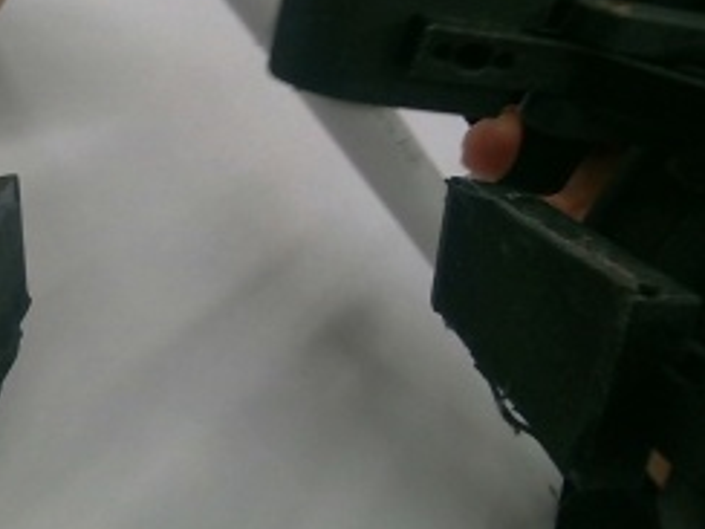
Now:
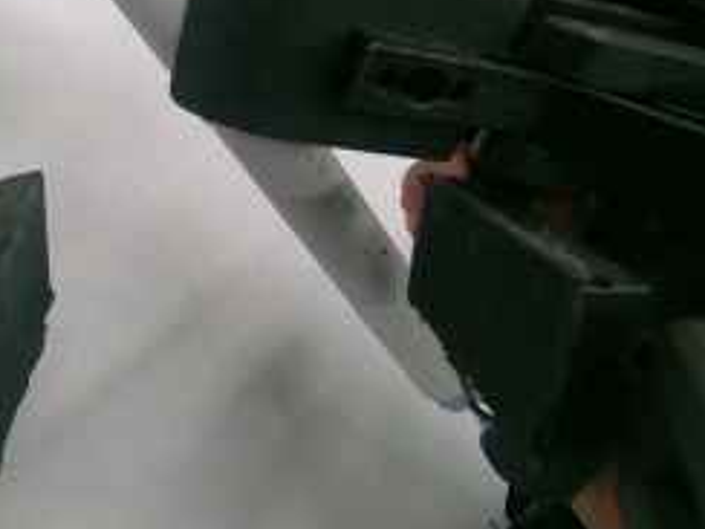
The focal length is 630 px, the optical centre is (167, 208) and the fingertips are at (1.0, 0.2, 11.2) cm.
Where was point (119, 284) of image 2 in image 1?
[199, 244]
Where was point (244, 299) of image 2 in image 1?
[313, 259]
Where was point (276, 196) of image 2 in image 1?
[350, 152]
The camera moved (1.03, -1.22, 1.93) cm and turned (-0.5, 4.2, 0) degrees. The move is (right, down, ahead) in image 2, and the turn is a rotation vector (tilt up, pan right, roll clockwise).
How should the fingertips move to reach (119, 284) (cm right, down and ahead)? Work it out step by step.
Same point in image 1: (199, 244)
Lens distortion: small
With the camera's turn undone = (199, 244) rotated by (0.5, -4.2, 0) degrees = (153, 238)
Disparity in y = 238 - 284 = -46 px
Pixels from centre = 238 - 208 = 30 px
Depth = (focal length * move down - pixels from centre * move ahead) / disparity = (630 * (-1.22) - 30 * 1.93) / (-46) = (-768.6 - 57.9) / (-46) = -826.5 / (-46) = 18.0 cm
Right of the camera = (x - centre x) * depth / focal length = (119 - 167) * 18.0 / 630 = -1.4 cm
Down from the camera = (y - centre y) * depth / focal length = (284 - 208) * 18.0 / 630 = 2.2 cm
From the fingertips = (right, down, depth) - fingertips = (-1.4, 2.2, 18.0) - (1.0, 0.2, 11.2) = (-2.4, 2.0, 6.8) cm
Between the fingers? no
